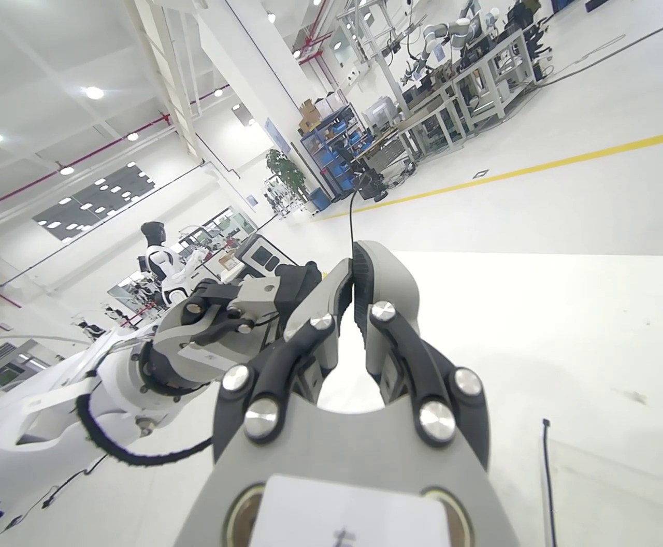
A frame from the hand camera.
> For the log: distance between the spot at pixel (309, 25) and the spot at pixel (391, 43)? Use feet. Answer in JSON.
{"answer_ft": 12}
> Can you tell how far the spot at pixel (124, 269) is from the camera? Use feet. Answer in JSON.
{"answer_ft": 17}
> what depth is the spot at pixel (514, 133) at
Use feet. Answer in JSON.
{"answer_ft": 8}
